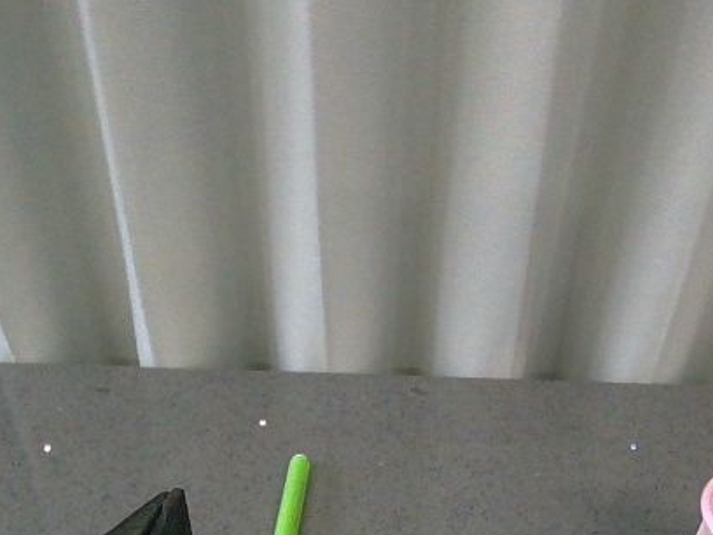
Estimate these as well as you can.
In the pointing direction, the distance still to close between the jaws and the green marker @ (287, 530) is 275 mm.
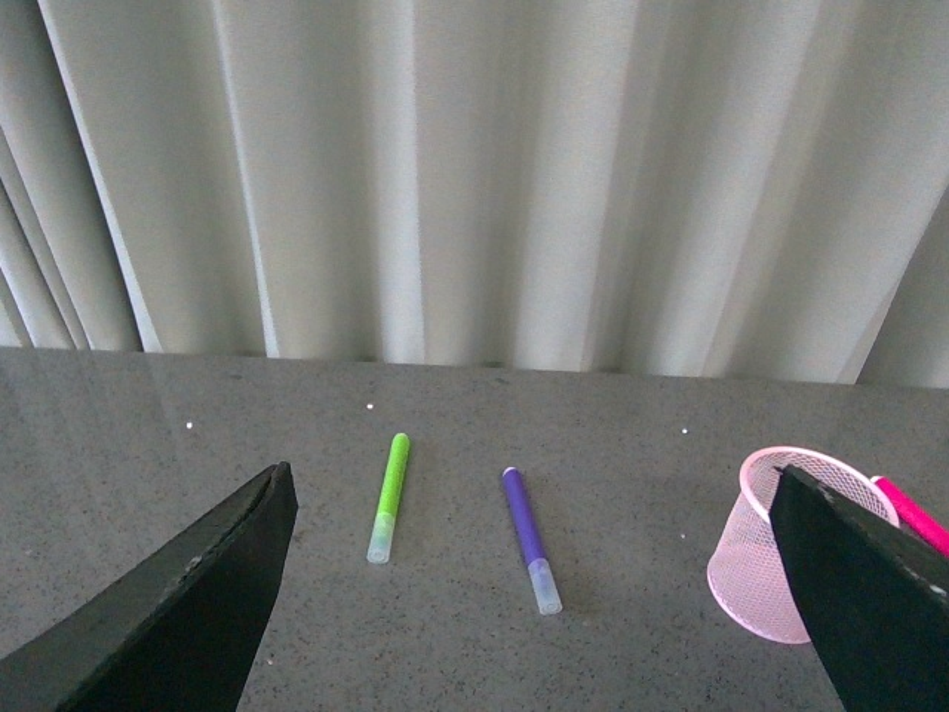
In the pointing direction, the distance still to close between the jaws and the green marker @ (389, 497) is 277 mm.
